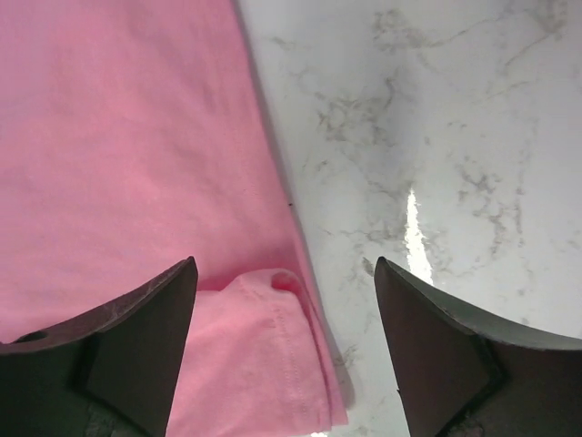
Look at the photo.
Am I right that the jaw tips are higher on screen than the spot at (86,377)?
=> Yes.
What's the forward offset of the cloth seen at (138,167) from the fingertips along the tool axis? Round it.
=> Something like 8 centimetres.
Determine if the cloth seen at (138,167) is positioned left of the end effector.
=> Yes
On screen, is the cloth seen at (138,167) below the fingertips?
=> No.
